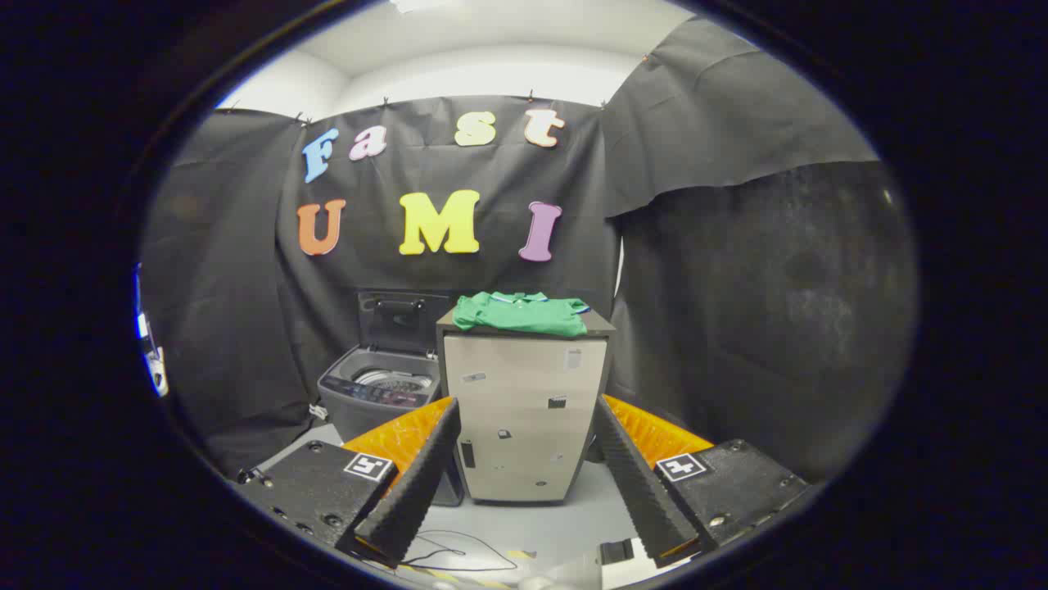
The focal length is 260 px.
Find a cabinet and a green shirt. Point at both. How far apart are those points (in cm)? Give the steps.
Cabinet: at (524, 409), depth ≈ 58.2 cm
Green shirt: at (521, 311), depth ≈ 62.8 cm
Difference in the image plane ≈ 26.9 cm
Depth difference = 62.8 − 58.2 = 4.6 cm
Straight-line distance = √(difference in the image plane² + depth difference²) = √(26.9² + 4.6²) = 27.3 cm
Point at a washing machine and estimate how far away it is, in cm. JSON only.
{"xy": [379, 392], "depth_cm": 59.1}
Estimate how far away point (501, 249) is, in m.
1.103
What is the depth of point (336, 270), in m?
1.009
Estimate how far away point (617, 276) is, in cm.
111.8
